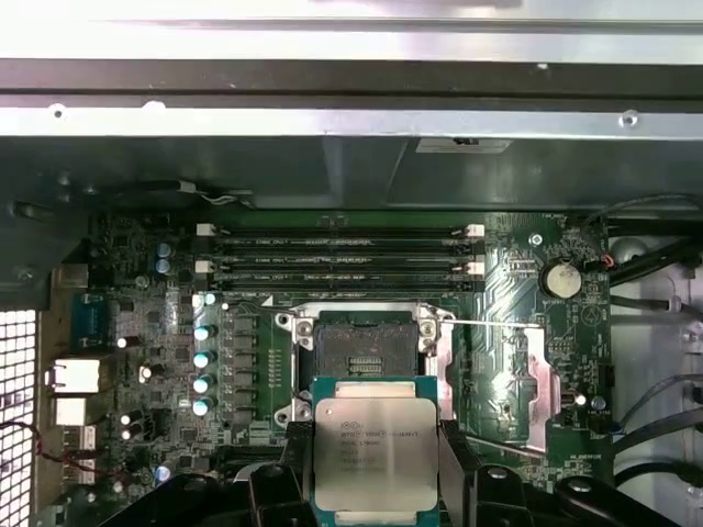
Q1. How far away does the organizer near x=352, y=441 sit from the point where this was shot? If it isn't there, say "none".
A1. none

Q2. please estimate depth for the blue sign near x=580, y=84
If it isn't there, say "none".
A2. none

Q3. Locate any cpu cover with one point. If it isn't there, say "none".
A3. x=543, y=384

